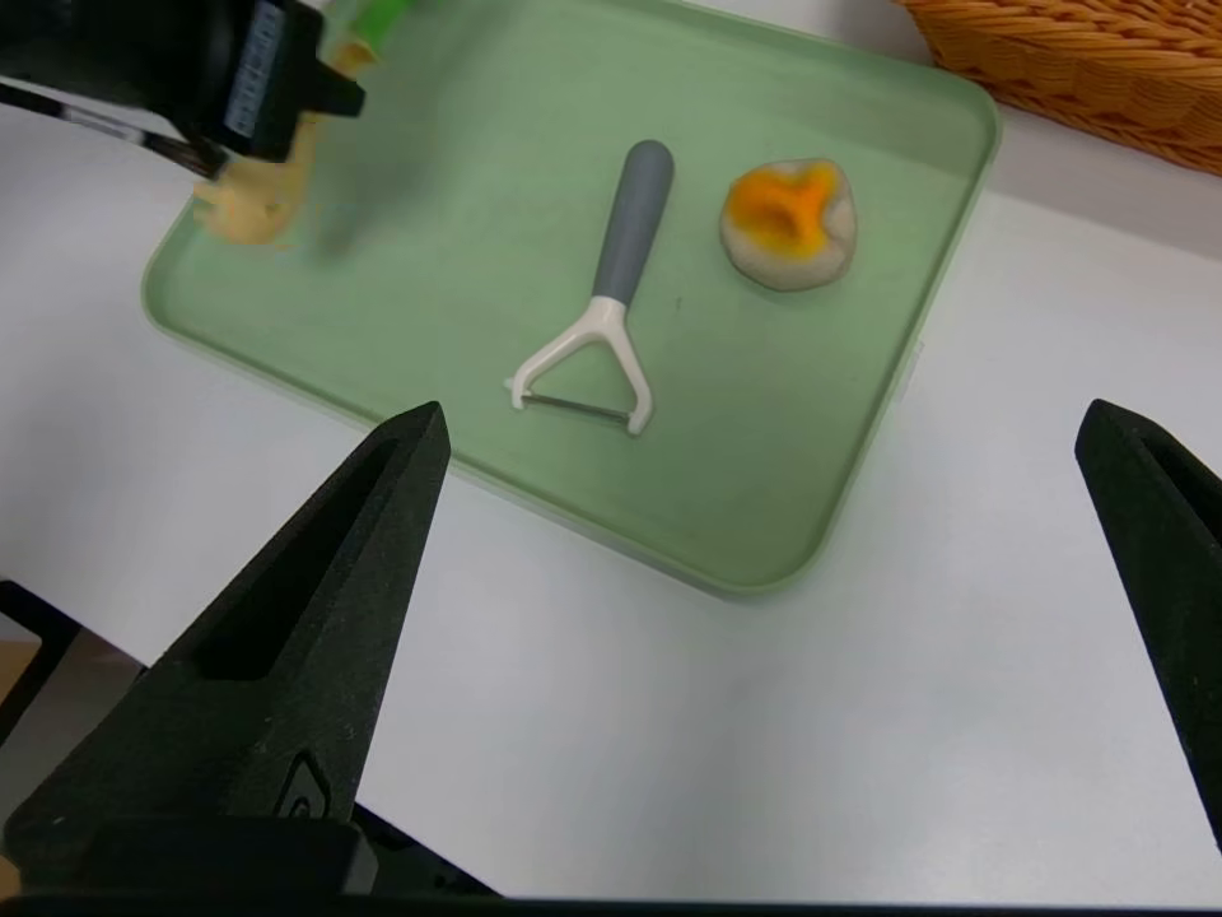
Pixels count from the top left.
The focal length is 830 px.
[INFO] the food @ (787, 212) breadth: 5.9 centimeters
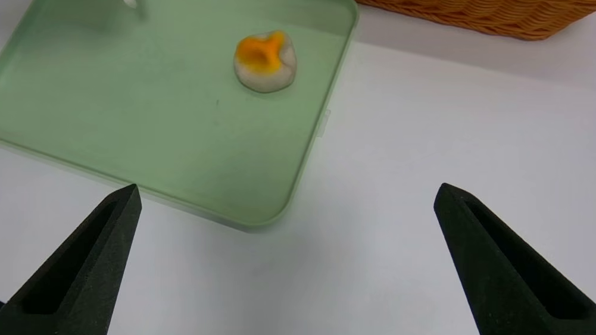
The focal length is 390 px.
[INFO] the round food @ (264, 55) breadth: 5.9 centimeters
